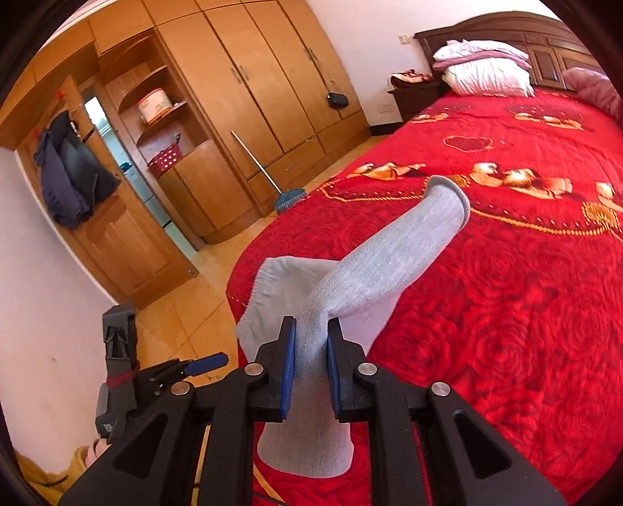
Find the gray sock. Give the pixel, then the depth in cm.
(374, 257), 12 centimeters

